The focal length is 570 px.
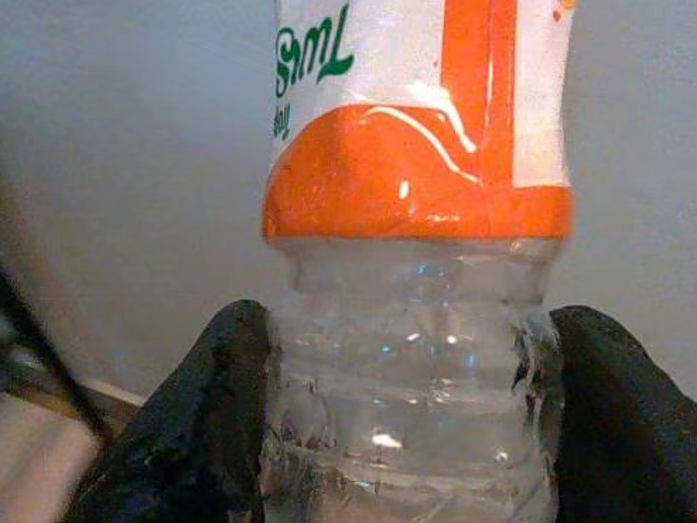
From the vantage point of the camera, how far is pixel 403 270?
74mm

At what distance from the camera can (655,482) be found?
6.1 centimetres

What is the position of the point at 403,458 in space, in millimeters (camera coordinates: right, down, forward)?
(7, 27, 76)

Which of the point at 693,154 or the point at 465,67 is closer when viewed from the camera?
the point at 465,67

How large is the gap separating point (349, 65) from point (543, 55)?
0.085 feet

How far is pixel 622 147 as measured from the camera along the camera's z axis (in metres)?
0.309

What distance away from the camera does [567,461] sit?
0.261 ft

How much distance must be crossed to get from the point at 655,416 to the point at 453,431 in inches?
0.97

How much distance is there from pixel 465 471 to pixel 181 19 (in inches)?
13.63

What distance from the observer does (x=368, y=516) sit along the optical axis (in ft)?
0.252

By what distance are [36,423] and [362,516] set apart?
0.945 metres

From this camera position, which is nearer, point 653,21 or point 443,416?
point 443,416

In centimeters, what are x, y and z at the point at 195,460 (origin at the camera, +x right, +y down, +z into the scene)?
(-1.7, 2.2, 6.3)

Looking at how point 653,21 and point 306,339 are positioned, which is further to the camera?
point 653,21

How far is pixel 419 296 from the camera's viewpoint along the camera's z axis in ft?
0.245

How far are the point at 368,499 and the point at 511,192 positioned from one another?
0.147ft

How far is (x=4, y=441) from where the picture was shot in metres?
0.857

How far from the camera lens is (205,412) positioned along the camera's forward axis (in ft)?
0.222

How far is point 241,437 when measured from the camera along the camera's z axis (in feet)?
0.246

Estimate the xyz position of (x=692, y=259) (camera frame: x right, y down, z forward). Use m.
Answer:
(0.209, -0.001, 0.343)
